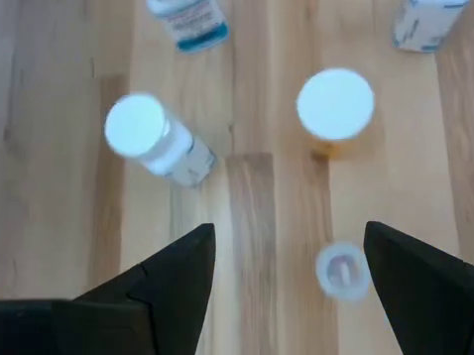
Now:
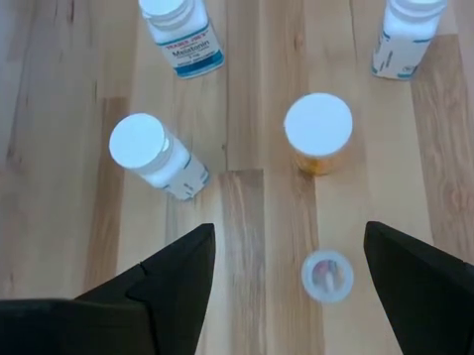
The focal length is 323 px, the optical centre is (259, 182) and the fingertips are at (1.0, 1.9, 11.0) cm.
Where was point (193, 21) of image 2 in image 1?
out of view
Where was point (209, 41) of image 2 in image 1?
[213, 11]
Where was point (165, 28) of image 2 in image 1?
out of view
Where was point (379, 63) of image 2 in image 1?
[402, 34]
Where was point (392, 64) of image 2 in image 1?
[417, 35]
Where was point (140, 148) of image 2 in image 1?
[139, 133]
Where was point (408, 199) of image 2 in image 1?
[430, 185]
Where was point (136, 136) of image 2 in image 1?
[134, 120]
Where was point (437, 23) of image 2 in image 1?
out of view
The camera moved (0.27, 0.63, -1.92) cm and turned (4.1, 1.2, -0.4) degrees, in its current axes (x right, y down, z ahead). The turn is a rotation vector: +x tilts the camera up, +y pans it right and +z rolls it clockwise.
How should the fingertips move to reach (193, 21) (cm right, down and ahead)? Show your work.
Same point in image 1: out of view, so can't triangulate
Estimated depth ≈ 25.2 cm
Right of the camera = (x - centre x) * depth / focal length = (193 - 259) * 25.2 / 323 = -5.1 cm
Down from the camera = (y - centre y) * depth / focal length = (21 - 182) * 25.2 / 323 = -12.6 cm
From the fingertips = (right, down, depth) - fingertips = (-5.1, -12.6, 25.2) - (1.0, 1.9, 11.0) = (-6.1, -14.5, 14.2) cm
Between the fingers? no
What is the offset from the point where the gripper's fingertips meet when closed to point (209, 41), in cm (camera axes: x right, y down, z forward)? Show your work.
Same point in image 1: (213, 11)
Lens distortion: small
With the camera's turn undone = (213, 11) rotated by (-4.1, -1.2, 0.4) degrees = (209, 39)
Shift in y = 39 - 41 = -2 px, too small to triangulate
Estimated depth ≈ 27.6 cm
Right of the camera = (x - centre x) * depth / focal length = (209 - 259) * 27.6 / 323 = -4.3 cm
Down from the camera = (y - centre y) * depth / focal length = (41 - 182) * 27.6 / 323 = -12.0 cm
From the fingertips = (right, down, depth) - fingertips = (-4.3, -12.0, 27.6) - (1.0, 1.9, 11.0) = (-5.3, -13.9, 16.6) cm
Between the fingers? no
